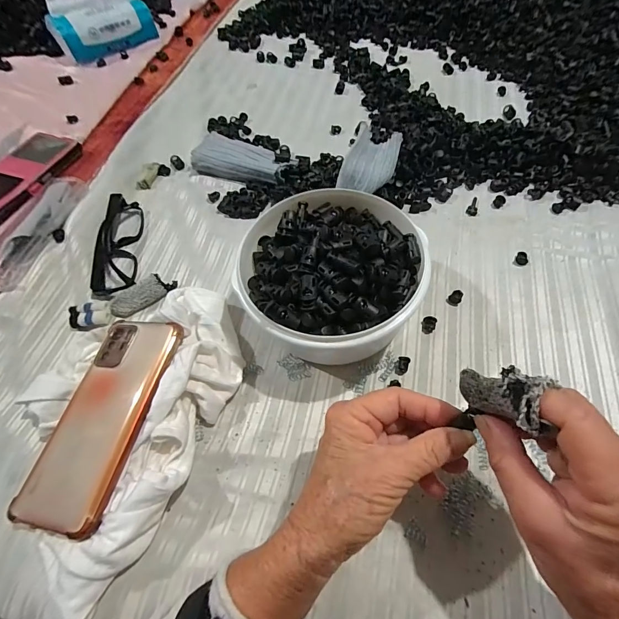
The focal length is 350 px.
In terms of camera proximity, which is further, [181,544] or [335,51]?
[335,51]

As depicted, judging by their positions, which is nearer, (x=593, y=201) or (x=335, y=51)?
(x=593, y=201)

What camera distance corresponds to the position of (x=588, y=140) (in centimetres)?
40.8

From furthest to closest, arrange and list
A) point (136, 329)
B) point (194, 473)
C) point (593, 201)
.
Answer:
point (593, 201) > point (136, 329) > point (194, 473)

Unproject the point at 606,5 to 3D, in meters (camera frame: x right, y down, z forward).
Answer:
(0.459, -0.467, 0.504)

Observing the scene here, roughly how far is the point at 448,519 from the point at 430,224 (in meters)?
0.30

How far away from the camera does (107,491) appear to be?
10.05 inches

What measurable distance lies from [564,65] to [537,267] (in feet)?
1.21

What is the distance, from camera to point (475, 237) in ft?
1.25

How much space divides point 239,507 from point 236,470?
0.03 m

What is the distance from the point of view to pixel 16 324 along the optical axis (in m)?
0.37

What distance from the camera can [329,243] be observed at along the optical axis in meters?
0.28

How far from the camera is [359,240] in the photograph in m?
0.28

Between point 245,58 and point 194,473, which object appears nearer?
point 194,473

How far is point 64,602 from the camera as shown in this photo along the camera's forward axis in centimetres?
22.8

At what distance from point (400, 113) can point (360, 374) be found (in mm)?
377

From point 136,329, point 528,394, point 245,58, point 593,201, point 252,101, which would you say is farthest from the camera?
point 245,58

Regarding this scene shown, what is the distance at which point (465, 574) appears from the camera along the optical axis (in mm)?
228

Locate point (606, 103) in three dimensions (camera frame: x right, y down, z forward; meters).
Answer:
(0.399, -0.276, 0.437)

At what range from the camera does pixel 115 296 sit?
1.217 feet

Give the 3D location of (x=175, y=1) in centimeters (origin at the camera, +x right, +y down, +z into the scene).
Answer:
(-27.8, -65.4, 78.3)

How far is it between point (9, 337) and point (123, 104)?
416 mm

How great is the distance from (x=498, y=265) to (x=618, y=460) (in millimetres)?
257
